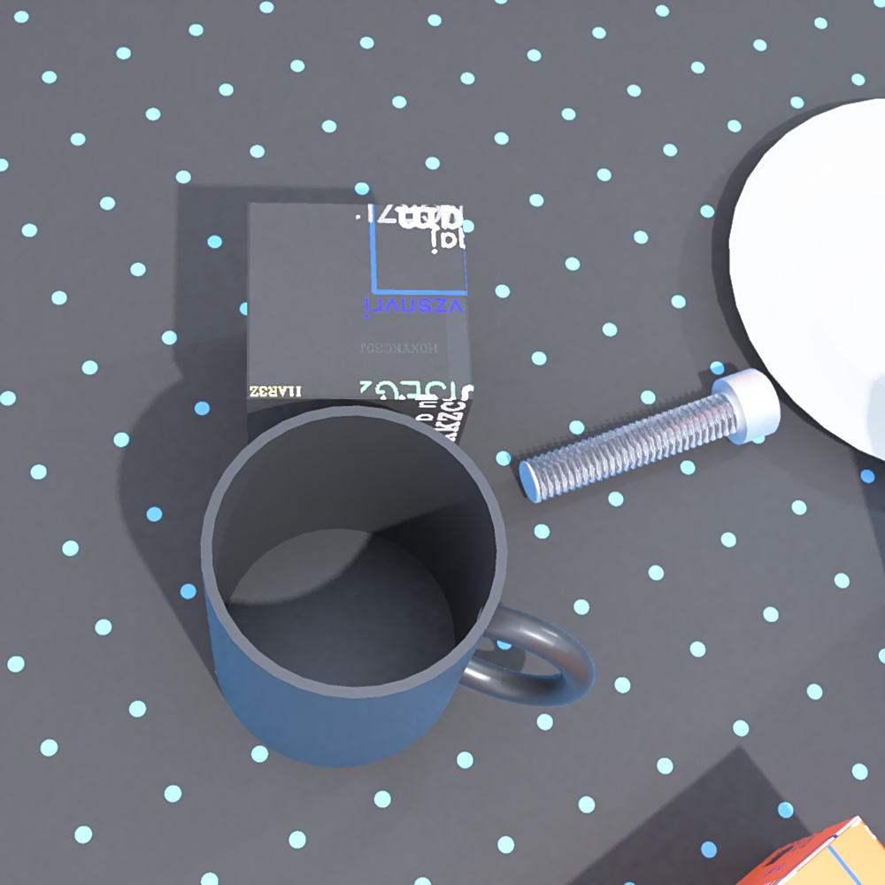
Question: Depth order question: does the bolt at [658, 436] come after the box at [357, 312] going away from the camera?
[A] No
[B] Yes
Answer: B

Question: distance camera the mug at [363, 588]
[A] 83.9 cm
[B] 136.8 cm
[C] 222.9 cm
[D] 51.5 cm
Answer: D

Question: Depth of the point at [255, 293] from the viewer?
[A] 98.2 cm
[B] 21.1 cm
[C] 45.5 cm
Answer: C

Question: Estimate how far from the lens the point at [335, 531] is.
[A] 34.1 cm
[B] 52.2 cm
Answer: B

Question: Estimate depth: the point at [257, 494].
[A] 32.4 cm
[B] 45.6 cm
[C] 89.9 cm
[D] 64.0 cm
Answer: B

